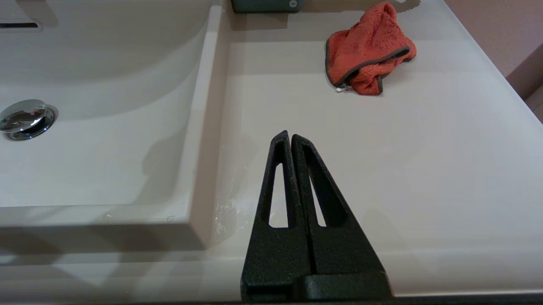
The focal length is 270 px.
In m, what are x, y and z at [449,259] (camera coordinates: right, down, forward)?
(0.150, 0.090, 0.229)

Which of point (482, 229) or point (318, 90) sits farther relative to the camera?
point (318, 90)

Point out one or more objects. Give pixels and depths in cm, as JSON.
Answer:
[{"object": "towel", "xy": [368, 48], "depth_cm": 33.5}]

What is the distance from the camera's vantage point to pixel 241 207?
257 millimetres

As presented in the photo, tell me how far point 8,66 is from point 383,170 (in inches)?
23.16

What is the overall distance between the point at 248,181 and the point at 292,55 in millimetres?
209

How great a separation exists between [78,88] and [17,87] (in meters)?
0.106

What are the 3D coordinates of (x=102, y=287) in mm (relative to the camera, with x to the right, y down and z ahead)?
(-140, 109, 218)

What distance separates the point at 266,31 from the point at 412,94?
0.767 feet

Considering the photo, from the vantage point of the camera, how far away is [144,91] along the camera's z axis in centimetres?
41.0

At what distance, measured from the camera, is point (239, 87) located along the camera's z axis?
35.3 cm

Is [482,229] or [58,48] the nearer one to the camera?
[482,229]

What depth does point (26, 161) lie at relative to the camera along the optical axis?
36.4 centimetres

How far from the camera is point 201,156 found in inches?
9.16

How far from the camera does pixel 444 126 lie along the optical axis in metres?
0.308

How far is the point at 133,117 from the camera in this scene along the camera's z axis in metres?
0.384

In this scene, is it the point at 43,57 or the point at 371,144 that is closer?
the point at 371,144

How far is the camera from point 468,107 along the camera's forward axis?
12.70 inches
